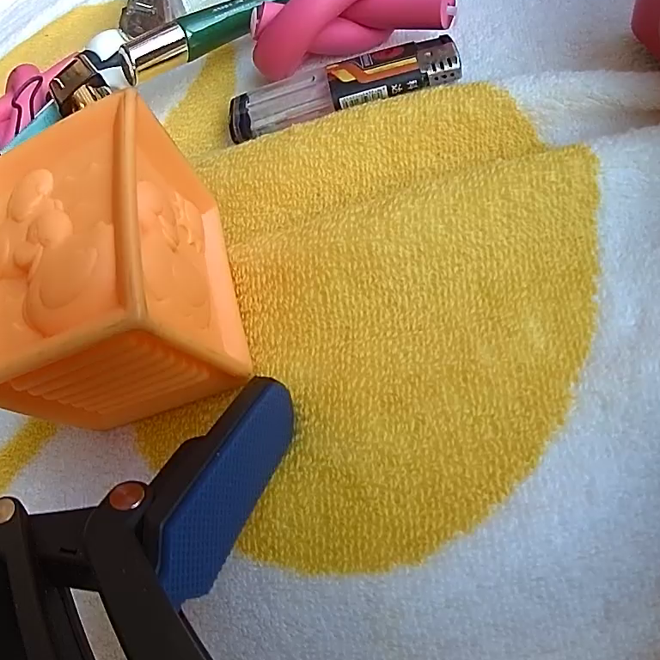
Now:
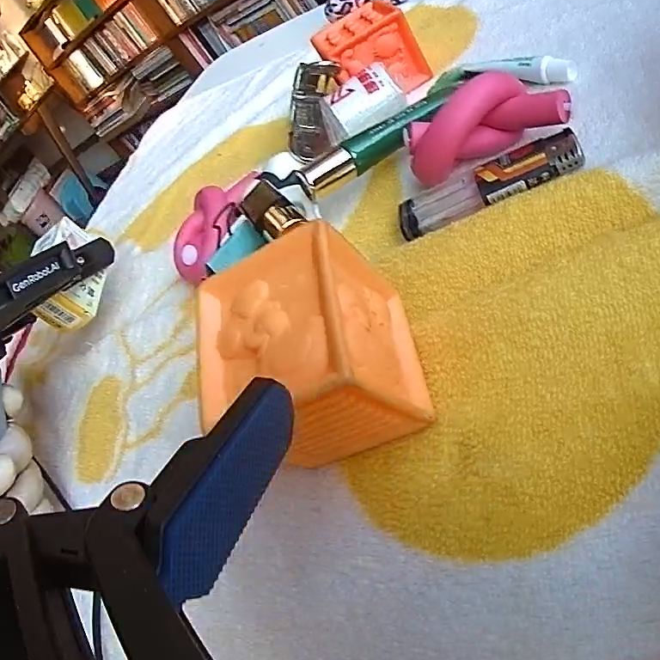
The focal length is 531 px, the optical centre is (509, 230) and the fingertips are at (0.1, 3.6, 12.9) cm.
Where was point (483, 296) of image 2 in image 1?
[324, 218]
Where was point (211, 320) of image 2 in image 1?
out of view
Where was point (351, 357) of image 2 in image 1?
[146, 286]
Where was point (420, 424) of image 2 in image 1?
[235, 382]
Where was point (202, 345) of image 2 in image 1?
out of view
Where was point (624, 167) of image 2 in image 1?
[514, 84]
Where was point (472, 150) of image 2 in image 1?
[328, 45]
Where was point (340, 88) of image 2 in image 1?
out of view
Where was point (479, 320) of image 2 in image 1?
[316, 248]
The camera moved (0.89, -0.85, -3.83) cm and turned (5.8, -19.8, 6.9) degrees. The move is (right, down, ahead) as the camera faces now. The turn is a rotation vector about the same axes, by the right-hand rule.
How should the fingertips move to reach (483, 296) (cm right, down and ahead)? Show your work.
Match in image 1: (324, 218)
Lens distortion: too large to triangulate
Depth by eye ≈ 17.9 cm
Right of the camera = (x − centre x) × depth ÷ focal length = (483 − 509) × 17.9 ÷ 531 = -0.9 cm
Down from the camera = (y − centre y) × depth ÷ focal length = (296 − 230) × 17.9 ÷ 531 = 2.2 cm
Offset = (right, down, depth) − fingertips = (-0.9, 2.2, 17.9) − (0.1, 3.6, 12.9) = (-1.0, -1.4, 5.0) cm
If I closed now, would that point be between the fingertips? no
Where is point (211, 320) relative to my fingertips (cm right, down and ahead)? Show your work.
Match in image 1: out of view, so can't triangulate
Depth by eye ≈ 14.3 cm
Right of the camera ≈ -9.1 cm
Down from the camera ≈ 2.8 cm
Offset = (right, down, depth) − fingertips = (-9.1, 2.8, 14.3) − (0.1, 3.6, 12.9) = (-9.2, -0.8, 1.4) cm
If I closed now, would that point be between the fingertips? no
